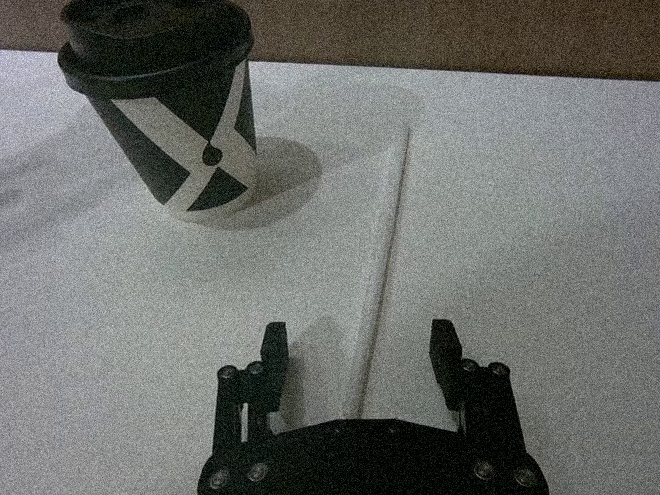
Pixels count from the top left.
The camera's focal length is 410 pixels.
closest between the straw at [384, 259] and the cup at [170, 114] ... The cup.
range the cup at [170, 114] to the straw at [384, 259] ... 123 mm.
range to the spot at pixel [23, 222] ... 252 mm.
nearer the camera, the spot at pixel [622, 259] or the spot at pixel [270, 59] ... The spot at pixel [622, 259].
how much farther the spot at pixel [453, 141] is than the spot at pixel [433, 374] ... 113 mm.
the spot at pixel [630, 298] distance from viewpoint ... 187 mm.
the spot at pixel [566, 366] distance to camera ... 167 mm.
